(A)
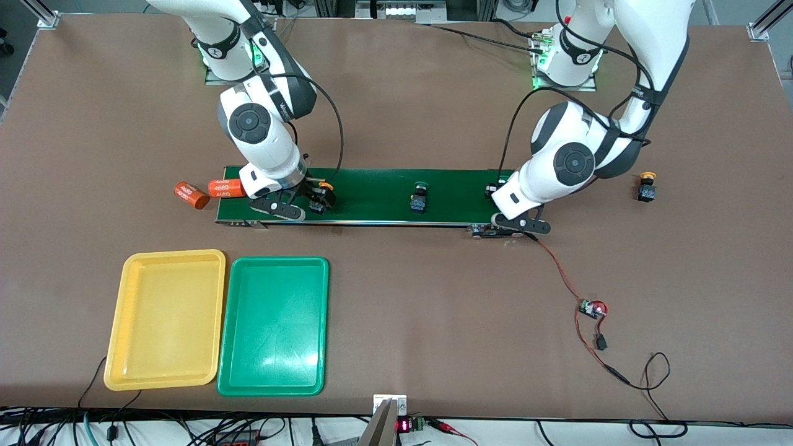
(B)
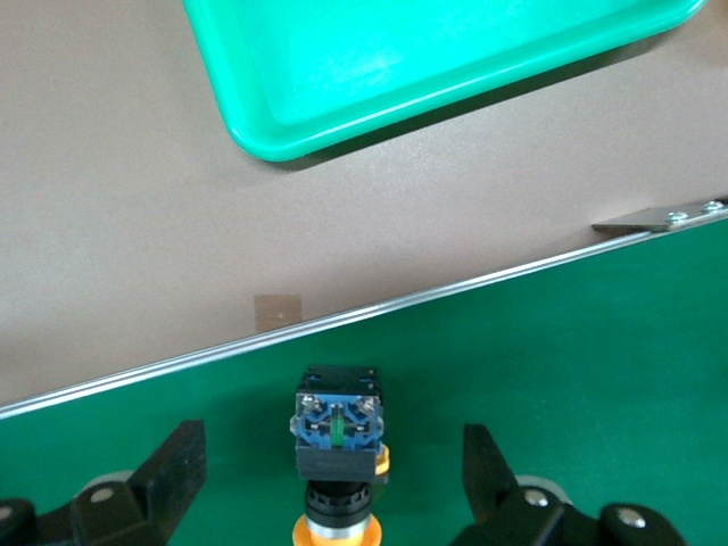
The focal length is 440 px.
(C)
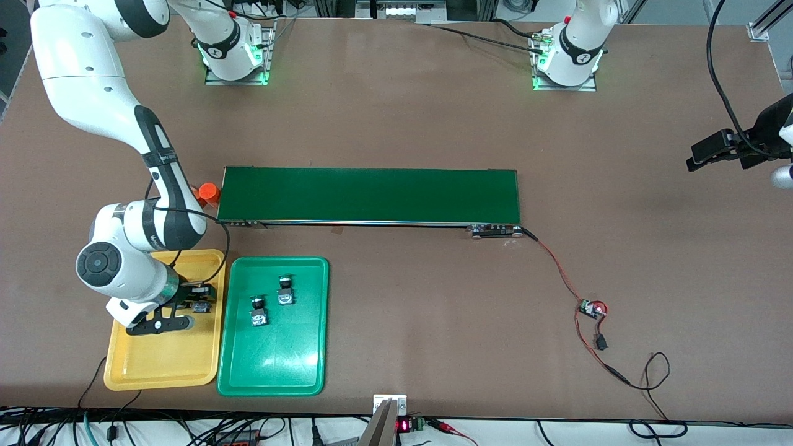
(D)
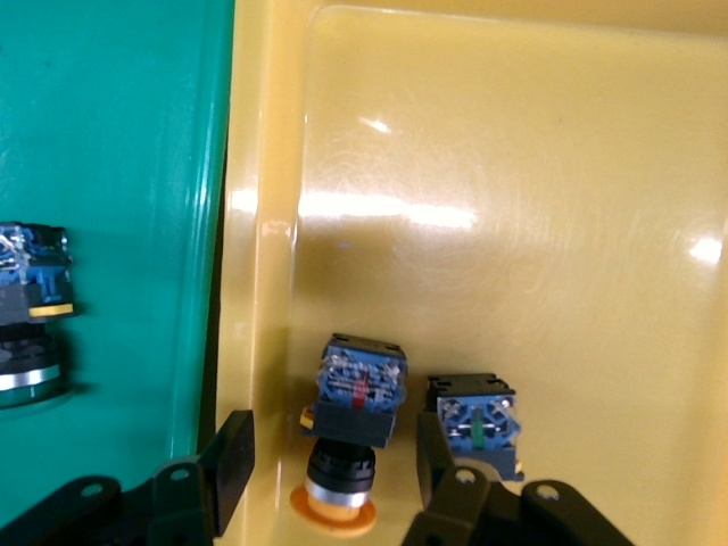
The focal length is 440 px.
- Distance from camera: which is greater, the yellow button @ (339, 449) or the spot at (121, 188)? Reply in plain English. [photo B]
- I'd go with the spot at (121, 188).
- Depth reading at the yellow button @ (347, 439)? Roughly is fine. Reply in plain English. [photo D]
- It's roughly 180 millimeters from the lens.
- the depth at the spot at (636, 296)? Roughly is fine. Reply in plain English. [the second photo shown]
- Estimated at 183 millimeters.
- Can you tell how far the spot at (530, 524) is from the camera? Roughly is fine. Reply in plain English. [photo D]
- That's 100 millimeters.
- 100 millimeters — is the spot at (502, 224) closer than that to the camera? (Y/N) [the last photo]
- N
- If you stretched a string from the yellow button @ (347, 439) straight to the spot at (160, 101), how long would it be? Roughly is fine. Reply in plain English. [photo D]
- Around 166 millimeters, point to point.
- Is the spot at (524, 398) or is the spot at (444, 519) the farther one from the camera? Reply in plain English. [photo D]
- The spot at (524, 398), I'd say.
